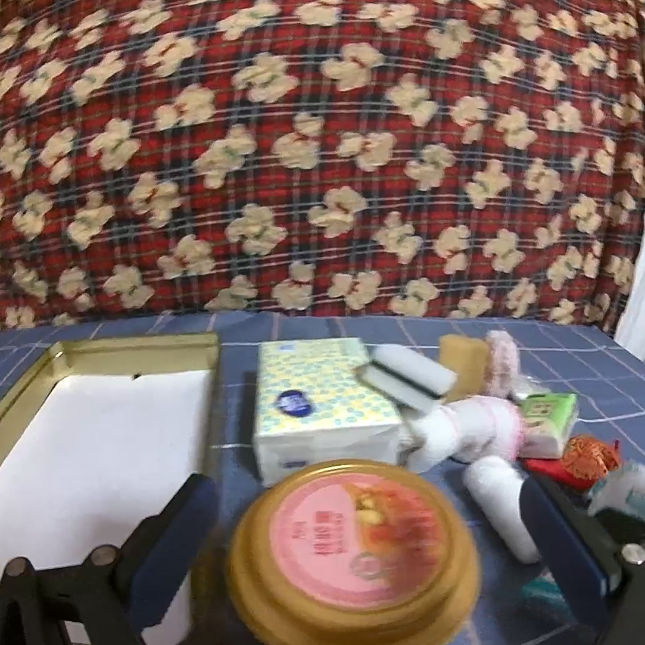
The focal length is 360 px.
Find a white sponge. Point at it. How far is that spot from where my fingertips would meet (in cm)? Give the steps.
Where the fingertips would meet: pixel (367, 468), depth ≈ 13.1 cm
White sponge: pixel (406, 376), depth ≈ 23.5 cm
Ahead = object depth - fingertip depth = 23.5 - 13.1 = 10.4 cm
Right of the fingertips ≈ 2.5 cm
Down from the fingertips ≈ -3.3 cm
Total distance = √(ahead² + right² + down²) = √(10.4² + 2.5² + (-3.3)²) = 11.2 cm
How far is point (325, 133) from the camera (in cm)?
38.2
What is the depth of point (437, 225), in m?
0.499
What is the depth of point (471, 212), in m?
0.499
